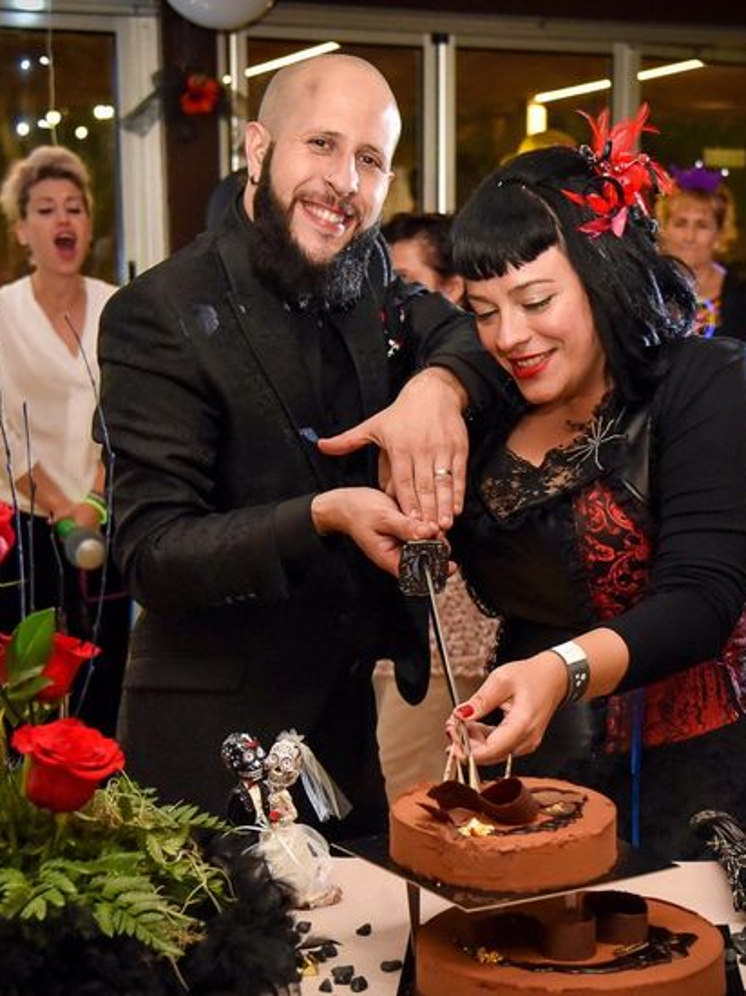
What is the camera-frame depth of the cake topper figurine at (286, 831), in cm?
162.9
